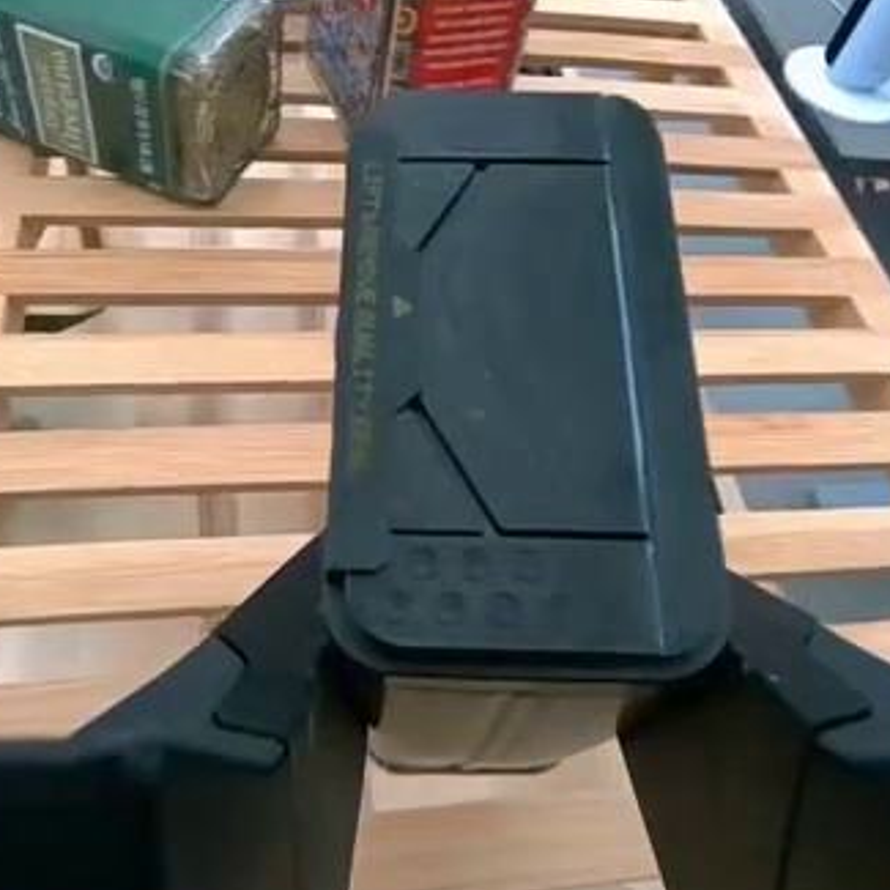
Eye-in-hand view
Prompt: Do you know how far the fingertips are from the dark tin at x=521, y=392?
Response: Roughly 4.2 cm.

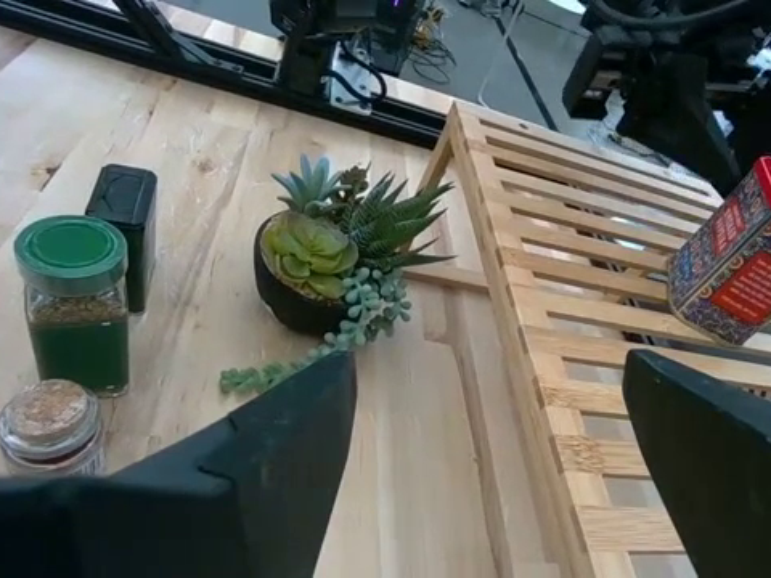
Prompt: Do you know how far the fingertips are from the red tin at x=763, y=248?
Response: Roughly 19.6 cm.

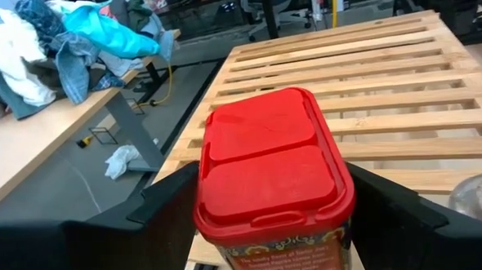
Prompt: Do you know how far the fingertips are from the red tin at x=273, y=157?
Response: Roughly 2.2 cm.

